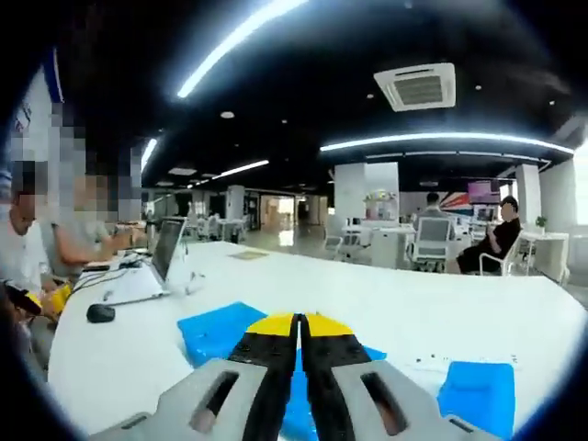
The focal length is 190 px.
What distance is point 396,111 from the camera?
7.530 ft

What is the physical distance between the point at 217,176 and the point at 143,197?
7.749ft

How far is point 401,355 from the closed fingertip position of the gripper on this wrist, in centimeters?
28.9

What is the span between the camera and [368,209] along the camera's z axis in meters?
3.809

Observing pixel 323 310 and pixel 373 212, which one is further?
pixel 373 212

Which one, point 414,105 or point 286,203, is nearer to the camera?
point 414,105

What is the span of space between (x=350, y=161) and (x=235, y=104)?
326.2cm

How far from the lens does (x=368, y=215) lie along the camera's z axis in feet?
12.480

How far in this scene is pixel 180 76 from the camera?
156.1 cm

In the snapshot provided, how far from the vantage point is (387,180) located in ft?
11.952

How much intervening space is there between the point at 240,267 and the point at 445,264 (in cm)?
236.1

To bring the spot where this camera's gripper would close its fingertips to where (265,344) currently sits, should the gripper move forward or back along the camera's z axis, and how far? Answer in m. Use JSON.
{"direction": "back", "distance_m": 0.058}

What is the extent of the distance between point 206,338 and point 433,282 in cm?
74.3

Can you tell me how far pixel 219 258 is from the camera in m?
1.017

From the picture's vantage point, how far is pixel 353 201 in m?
4.650

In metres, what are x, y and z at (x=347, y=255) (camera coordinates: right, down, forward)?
(0.815, 0.554, 3.072)

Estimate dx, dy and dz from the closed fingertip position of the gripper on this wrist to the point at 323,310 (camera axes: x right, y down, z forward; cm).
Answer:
(5.7, 17.9, 34.3)

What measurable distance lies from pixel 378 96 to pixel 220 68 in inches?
79.67

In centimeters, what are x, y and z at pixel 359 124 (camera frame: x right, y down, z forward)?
(105.7, -166.4, 290.7)

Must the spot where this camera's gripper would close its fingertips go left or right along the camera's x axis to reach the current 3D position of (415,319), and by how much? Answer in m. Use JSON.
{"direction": "right", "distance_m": 0.277}

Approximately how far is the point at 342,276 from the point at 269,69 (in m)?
2.262

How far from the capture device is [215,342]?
255 millimetres

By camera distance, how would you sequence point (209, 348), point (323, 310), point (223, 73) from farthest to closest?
point (223, 73), point (323, 310), point (209, 348)

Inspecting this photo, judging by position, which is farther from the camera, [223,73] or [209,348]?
[223,73]

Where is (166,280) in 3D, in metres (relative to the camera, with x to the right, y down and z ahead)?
(-0.395, 0.178, 0.472)

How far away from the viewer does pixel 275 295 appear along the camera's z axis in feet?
1.882

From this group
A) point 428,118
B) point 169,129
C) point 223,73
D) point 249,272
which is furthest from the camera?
point 169,129
